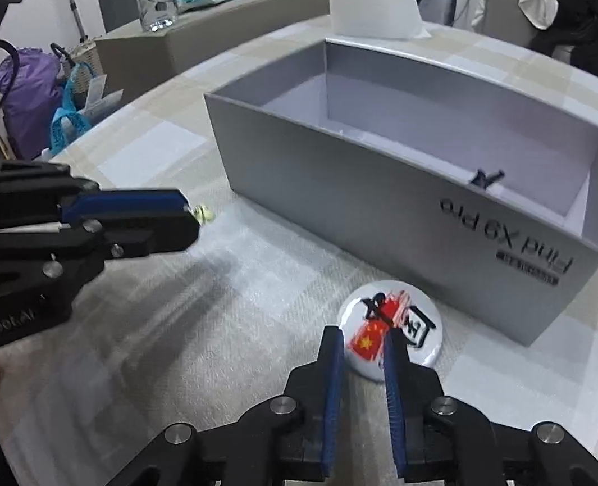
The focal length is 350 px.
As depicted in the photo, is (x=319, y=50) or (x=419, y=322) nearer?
(x=419, y=322)

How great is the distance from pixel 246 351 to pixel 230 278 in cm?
3.8

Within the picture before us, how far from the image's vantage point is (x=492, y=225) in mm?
95

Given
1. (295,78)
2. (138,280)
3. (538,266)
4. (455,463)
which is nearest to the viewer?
(455,463)

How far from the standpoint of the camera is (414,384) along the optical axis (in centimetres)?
8.5

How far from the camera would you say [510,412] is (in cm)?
10.2

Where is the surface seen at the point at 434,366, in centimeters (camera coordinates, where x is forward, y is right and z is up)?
(12.1, 5.1, -4.8)

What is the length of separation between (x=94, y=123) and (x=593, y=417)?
521 millimetres

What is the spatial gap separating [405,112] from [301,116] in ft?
0.224

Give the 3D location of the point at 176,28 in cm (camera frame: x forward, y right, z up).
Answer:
(38.2, -18.0, 28.4)

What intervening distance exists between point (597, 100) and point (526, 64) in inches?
4.05

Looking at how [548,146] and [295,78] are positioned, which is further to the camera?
[295,78]

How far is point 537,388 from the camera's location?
10.5cm

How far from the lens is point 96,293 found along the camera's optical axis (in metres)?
0.166

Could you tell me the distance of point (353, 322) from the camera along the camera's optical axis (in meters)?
0.130

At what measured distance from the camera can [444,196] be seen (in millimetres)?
102

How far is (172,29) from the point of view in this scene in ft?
1.251

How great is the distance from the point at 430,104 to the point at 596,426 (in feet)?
0.618

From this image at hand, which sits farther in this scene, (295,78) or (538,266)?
(295,78)

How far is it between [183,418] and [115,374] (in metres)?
0.042

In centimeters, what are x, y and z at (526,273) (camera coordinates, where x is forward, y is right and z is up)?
(9.5, 7.4, -1.0)

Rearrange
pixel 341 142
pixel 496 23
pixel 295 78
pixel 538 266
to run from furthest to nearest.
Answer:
pixel 496 23, pixel 295 78, pixel 341 142, pixel 538 266

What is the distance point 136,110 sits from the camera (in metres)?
0.312
